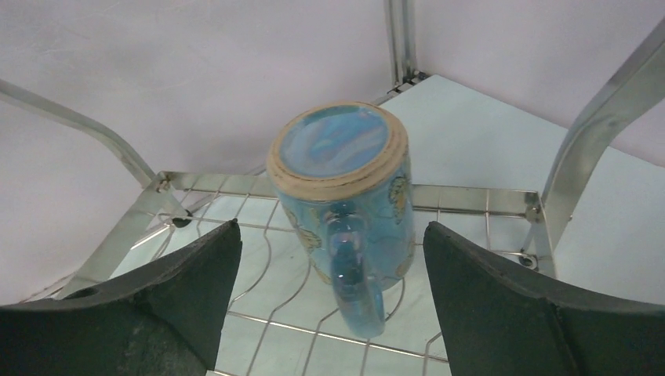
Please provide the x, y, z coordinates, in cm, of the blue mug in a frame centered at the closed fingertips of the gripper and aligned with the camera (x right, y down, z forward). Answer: (0.3, -3.0, 3.4)
